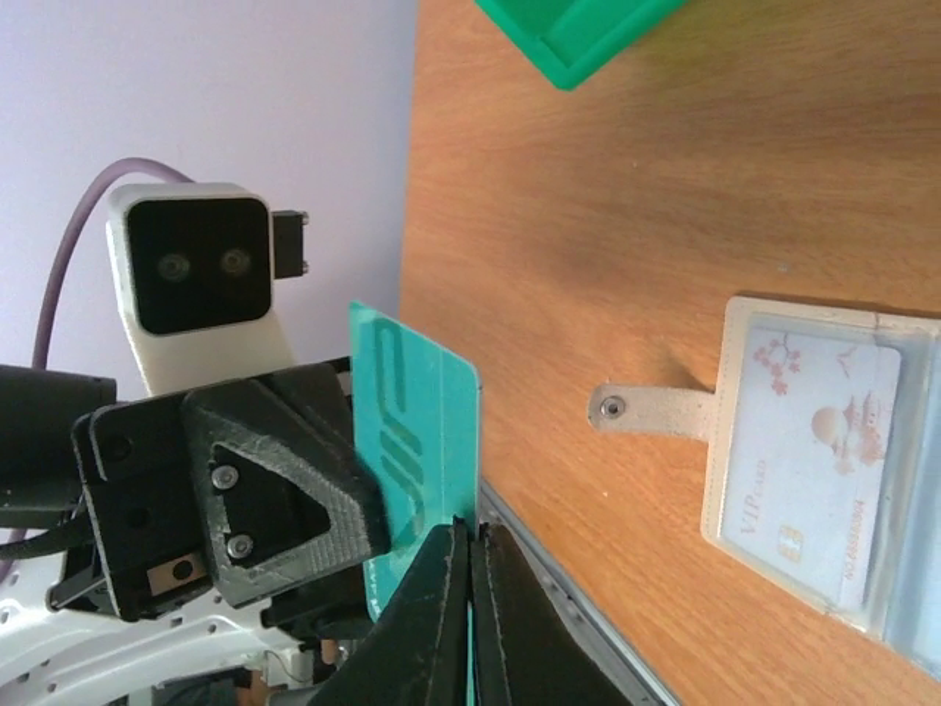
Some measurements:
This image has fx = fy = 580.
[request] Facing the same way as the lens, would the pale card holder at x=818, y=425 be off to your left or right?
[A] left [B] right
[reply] B
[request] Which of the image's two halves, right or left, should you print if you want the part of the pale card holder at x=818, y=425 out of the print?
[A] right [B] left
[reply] B
